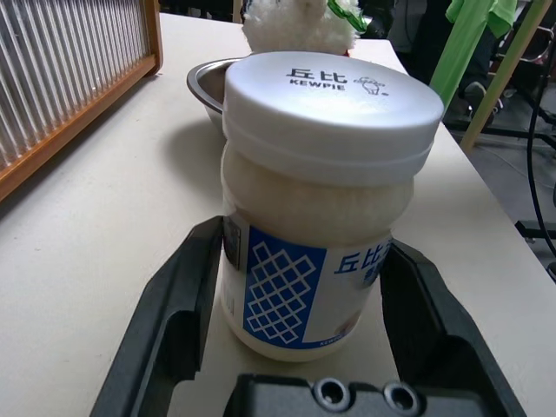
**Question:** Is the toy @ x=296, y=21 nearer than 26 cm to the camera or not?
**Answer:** Yes

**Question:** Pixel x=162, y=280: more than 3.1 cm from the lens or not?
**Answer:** Yes

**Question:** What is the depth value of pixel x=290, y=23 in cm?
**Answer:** Somewhere near 20.5 cm.

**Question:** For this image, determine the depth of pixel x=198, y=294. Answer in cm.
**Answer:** 7.6 cm or so.

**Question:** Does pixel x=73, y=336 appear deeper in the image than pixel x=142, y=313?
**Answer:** Yes

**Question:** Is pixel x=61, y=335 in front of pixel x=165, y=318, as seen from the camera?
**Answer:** No

